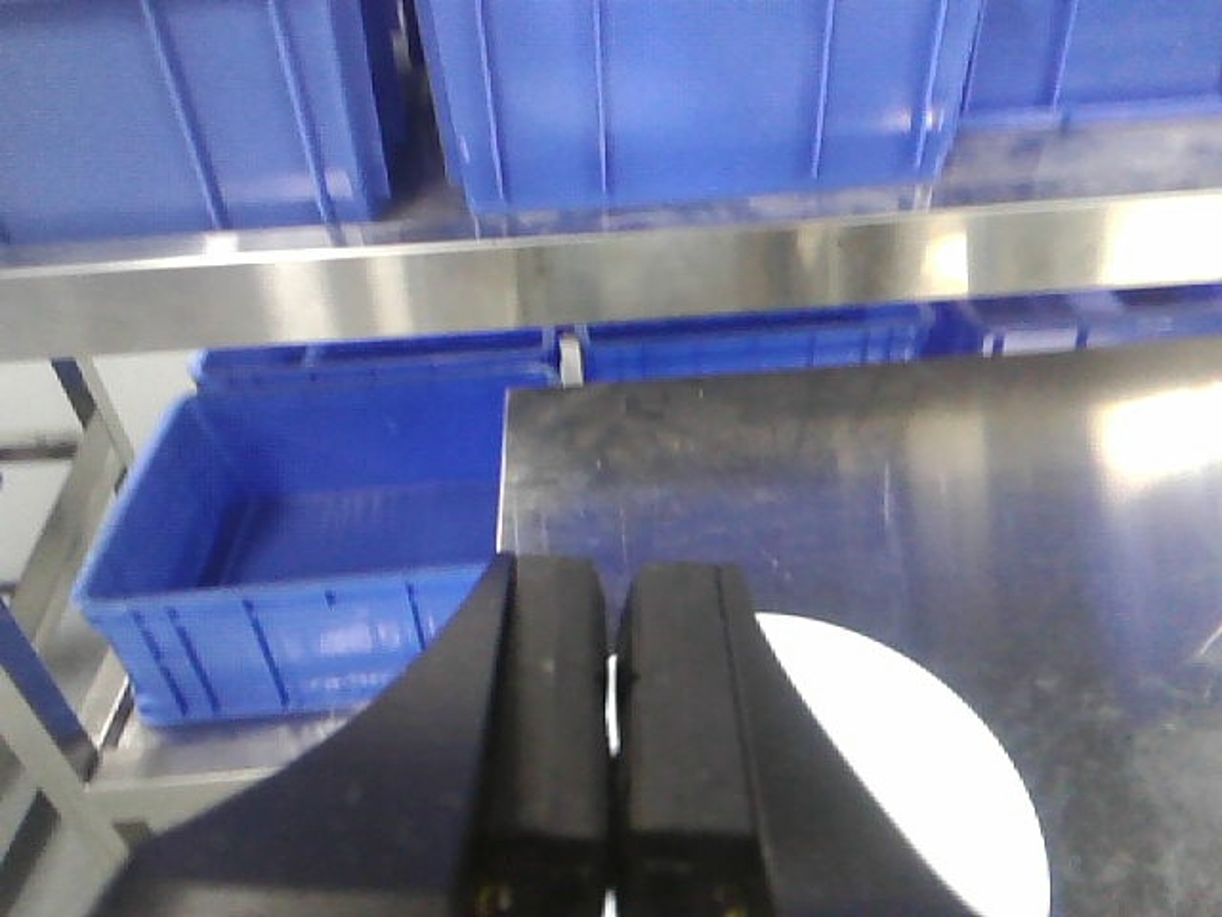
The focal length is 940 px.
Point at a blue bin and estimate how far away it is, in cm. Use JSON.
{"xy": [575, 104], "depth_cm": 56.6}
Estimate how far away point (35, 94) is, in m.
0.535
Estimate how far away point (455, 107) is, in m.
0.565
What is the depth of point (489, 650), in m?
0.094
